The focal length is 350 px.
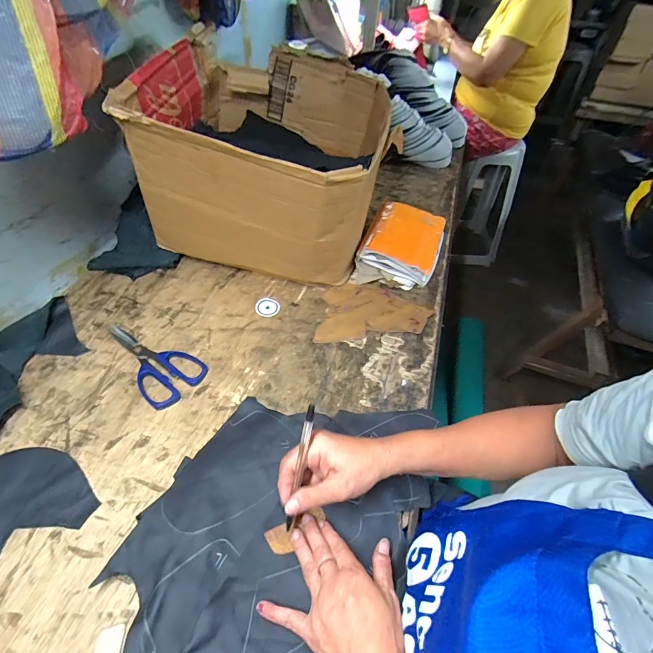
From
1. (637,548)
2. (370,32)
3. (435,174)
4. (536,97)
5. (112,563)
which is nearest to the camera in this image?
(637,548)

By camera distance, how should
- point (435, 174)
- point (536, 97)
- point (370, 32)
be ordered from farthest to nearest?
point (536, 97), point (370, 32), point (435, 174)

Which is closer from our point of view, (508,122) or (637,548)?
(637,548)

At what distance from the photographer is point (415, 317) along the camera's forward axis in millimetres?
596

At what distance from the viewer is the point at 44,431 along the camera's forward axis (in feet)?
1.454

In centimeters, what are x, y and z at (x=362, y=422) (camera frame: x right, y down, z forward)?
(4.9, 13.0, 46.9)

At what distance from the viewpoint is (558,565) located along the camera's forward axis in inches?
7.06

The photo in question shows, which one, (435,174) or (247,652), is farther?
(435,174)

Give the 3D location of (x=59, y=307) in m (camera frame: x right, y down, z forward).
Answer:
(-0.419, -0.028, 0.570)

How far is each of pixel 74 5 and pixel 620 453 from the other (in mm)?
683

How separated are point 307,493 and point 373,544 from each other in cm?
10.6

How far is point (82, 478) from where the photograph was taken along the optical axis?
40.6 cm

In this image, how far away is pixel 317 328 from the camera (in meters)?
0.579

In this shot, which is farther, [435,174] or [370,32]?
[370,32]

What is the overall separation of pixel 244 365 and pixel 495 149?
1.493 m

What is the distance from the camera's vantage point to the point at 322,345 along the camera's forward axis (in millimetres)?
556

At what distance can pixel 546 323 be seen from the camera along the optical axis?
1.741m

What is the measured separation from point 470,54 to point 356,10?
57.7 centimetres

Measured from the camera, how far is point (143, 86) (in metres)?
0.538

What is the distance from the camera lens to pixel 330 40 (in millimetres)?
1151

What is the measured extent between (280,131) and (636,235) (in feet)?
3.444

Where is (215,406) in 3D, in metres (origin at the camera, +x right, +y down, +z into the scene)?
(-0.148, 0.110, 0.476)

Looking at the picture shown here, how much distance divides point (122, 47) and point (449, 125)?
31.00 inches
